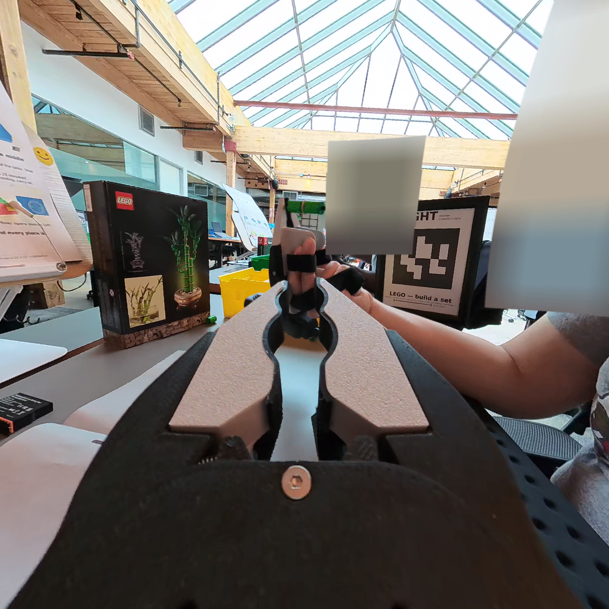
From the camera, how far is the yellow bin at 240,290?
59.5 centimeters
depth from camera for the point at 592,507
22.1 centimeters
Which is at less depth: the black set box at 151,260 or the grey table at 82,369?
the grey table
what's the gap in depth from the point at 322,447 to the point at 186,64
384.4 centimeters
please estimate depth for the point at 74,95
383.0 centimeters
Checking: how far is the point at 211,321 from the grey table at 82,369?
24.2 centimeters
